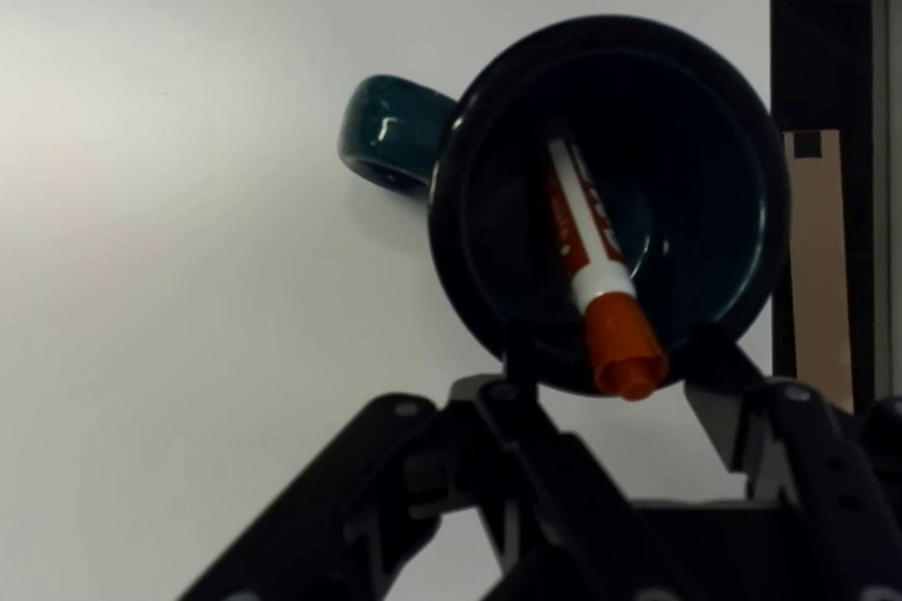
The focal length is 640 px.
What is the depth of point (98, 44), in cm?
23.4
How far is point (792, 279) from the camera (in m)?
1.045
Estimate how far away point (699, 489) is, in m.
0.275
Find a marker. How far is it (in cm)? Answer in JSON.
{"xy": [624, 348], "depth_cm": 16.5}
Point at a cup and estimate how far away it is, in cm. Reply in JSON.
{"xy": [658, 105], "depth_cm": 20.8}
